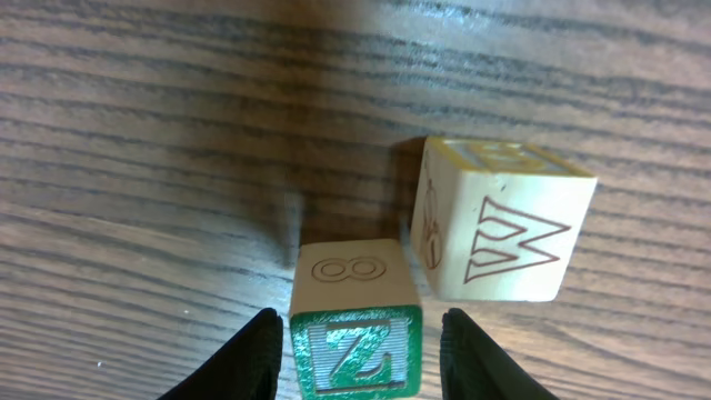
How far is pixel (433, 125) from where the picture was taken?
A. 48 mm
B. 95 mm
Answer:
B
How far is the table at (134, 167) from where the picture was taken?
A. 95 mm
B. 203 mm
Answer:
A
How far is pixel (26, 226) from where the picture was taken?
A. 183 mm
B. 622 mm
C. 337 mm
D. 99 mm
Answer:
D
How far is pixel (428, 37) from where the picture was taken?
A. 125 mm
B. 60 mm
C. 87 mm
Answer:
C
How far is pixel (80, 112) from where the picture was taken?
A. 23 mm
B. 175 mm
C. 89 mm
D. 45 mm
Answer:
C
